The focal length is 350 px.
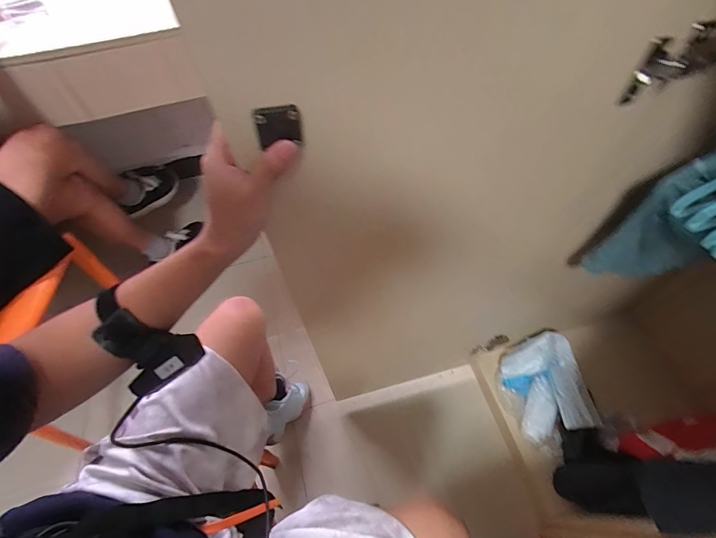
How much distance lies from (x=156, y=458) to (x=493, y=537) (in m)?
0.81

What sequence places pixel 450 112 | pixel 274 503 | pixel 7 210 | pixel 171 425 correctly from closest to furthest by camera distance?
pixel 450 112 < pixel 171 425 < pixel 274 503 < pixel 7 210

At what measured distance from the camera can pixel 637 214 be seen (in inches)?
19.29

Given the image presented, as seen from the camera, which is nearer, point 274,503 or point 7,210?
point 274,503

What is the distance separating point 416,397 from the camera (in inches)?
40.86

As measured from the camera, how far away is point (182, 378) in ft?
1.65

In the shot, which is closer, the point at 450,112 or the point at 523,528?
the point at 450,112

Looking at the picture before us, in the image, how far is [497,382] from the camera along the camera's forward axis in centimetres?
95.8

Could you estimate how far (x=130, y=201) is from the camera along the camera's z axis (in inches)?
47.48

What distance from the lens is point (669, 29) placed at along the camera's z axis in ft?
1.10

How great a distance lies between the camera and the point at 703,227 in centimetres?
41.3

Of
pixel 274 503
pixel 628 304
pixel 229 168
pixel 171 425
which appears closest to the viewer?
pixel 229 168

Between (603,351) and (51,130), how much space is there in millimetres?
1486

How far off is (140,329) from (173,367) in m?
0.05

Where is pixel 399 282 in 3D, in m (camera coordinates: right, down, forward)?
(0.086, 0.028, 0.743)

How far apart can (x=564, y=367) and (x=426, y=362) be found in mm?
359

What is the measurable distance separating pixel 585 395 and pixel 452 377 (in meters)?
0.33

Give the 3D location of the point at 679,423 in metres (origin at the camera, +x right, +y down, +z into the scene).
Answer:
(0.774, 0.372, 0.850)

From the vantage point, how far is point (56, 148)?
0.82 m

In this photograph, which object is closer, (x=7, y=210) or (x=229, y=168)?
(x=229, y=168)

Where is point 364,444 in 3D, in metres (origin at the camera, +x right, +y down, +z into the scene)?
(0.020, 0.505, 1.017)

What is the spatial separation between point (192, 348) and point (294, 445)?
2.372ft

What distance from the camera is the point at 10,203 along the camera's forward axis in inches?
30.50
